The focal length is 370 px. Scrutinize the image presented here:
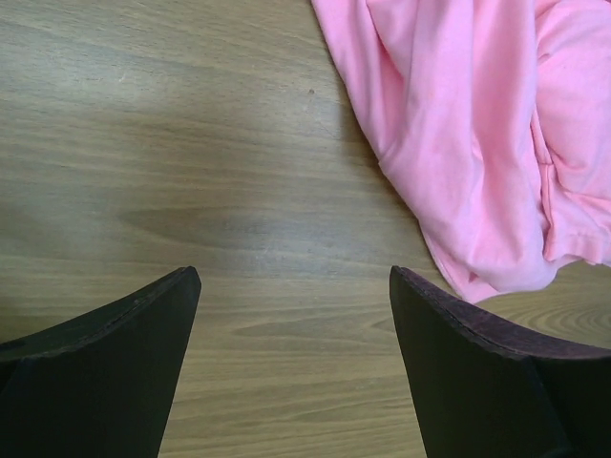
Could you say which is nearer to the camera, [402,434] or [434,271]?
[434,271]

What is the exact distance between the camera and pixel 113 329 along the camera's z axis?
8.7cm

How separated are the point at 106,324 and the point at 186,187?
0.12m

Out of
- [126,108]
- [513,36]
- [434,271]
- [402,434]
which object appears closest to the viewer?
[126,108]

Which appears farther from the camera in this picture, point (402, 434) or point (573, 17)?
point (402, 434)

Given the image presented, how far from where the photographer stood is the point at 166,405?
0.392 ft

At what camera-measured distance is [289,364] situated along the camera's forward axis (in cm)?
25.1

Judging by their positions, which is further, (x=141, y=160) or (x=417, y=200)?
(x=417, y=200)

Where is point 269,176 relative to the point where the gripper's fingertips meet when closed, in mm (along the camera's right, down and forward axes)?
(-16, -48, 60)

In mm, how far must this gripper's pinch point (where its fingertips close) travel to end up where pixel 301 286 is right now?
88

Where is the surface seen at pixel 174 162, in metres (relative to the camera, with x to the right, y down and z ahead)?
(-0.069, -0.037, 0.192)

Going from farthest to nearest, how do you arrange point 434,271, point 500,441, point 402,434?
1. point 402,434
2. point 434,271
3. point 500,441

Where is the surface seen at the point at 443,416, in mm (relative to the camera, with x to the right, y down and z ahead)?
(35, 47, 96)

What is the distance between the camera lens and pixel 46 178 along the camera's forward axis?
6.89 inches

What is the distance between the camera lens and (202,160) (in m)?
0.20

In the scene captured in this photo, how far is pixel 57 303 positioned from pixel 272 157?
5.37 inches

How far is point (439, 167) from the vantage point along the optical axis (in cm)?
19.9

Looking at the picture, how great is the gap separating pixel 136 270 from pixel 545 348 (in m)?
0.19

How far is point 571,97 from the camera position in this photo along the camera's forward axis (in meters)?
0.23

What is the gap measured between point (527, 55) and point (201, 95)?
175 mm

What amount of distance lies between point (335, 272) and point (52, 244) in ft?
0.52

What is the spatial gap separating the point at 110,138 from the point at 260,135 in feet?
0.24

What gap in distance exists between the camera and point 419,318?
115 millimetres

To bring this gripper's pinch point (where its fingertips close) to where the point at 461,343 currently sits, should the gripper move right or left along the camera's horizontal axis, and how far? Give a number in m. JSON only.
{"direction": "right", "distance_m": 0.041}

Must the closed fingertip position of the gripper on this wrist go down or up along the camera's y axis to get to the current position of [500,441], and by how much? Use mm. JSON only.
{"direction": "down", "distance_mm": 24}

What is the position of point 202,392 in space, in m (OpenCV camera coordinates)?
(-0.067, 0.100, 0.235)

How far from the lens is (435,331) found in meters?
0.10
